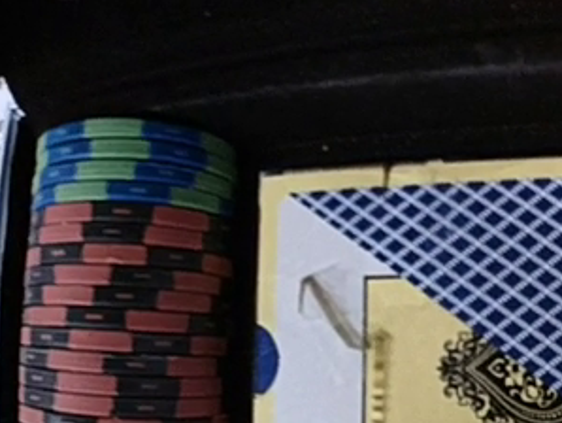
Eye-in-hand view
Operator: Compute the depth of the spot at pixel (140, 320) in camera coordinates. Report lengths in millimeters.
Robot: About 98 millimeters from the camera.
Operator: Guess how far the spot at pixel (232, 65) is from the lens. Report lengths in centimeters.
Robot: Approximately 10.2 centimeters.
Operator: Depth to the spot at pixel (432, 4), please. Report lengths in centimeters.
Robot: 9.0 centimeters or so.
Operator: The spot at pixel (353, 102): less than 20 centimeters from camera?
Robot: Yes.
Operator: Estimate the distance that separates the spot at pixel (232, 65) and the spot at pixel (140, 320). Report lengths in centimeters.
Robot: About 4.3 centimeters apart.
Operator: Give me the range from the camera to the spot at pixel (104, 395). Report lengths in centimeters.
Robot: The spot at pixel (104, 395) sits about 9.5 centimeters away.
